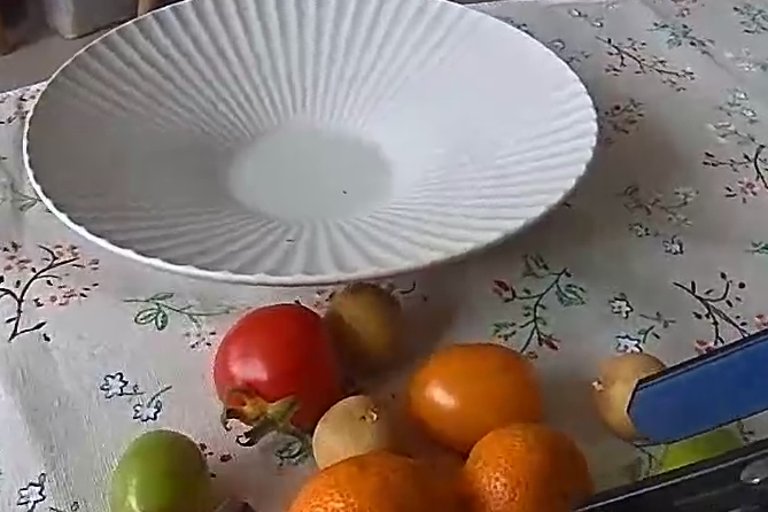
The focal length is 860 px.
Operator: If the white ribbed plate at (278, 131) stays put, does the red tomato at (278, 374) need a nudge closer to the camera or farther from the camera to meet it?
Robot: farther
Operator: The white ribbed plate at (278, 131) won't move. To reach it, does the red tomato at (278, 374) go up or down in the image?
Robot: up
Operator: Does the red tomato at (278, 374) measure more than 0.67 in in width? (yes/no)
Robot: Yes.
